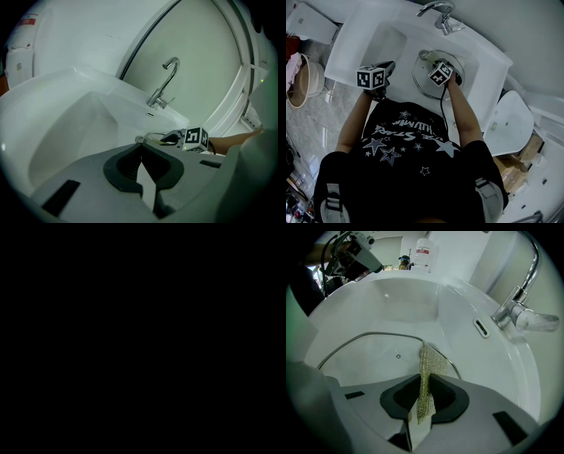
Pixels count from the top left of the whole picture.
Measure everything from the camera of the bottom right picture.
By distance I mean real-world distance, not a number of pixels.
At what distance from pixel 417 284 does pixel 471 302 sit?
9.70 inches

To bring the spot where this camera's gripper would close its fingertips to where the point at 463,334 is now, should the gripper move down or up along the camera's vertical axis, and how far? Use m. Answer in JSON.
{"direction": "up", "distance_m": 0.073}

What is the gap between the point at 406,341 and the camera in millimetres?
203

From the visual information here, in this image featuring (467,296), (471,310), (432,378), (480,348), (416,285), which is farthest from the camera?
(416,285)

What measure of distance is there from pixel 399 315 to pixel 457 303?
0.222 m

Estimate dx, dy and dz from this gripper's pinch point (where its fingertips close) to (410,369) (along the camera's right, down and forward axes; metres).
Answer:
(-0.034, 0.019, 0.057)

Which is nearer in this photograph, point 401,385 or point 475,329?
point 401,385

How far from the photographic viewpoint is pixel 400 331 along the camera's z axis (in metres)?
0.217

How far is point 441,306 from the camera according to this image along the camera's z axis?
0.838 feet

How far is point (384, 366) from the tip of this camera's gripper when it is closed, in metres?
0.111

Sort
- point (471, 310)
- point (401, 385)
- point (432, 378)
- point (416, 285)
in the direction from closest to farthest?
point (401, 385)
point (432, 378)
point (471, 310)
point (416, 285)

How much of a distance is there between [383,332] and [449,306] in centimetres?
25.3

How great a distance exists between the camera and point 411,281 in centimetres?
23.3

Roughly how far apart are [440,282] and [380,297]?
0.974 ft

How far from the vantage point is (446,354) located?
0.200 meters

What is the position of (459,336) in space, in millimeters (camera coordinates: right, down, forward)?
(100, -16, 179)

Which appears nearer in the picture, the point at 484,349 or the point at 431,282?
the point at 484,349

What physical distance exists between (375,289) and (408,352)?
30.1cm

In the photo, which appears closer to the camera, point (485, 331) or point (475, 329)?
point (485, 331)

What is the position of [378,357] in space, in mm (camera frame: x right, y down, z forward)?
(-129, 44, 158)

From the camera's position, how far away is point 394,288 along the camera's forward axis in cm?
22.9

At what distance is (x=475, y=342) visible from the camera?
0.137 m

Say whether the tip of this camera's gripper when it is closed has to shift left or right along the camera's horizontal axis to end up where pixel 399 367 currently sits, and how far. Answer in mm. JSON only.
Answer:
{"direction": "left", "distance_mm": 62}

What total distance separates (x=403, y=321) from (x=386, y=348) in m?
0.119

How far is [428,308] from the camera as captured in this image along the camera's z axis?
304 mm

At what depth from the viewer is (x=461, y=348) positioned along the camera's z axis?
0.558 feet

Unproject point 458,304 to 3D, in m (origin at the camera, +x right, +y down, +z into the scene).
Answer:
(0.106, -0.121, 0.181)
